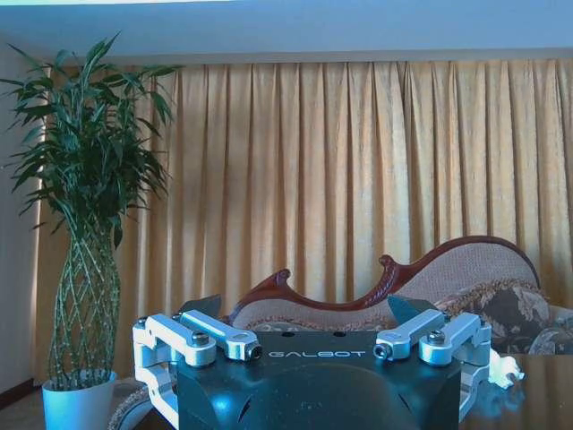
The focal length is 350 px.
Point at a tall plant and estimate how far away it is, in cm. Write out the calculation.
Position in the image: (92, 163)
Edge pixels: (86, 55), (112, 359)
Size in the image = √((112 − 86)² + (359 − 55)²) = 305 px
Physical size ≈ 155.5 cm
Distance from the camera = focal length × physical size ÷ size in the image = 350 × 155.5 ÷ 305 = 178.4 cm
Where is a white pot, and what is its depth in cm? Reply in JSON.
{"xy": [74, 409], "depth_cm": 166.1}
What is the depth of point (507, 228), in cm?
243.0
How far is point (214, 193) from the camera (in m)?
2.529
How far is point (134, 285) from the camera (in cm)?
249.1
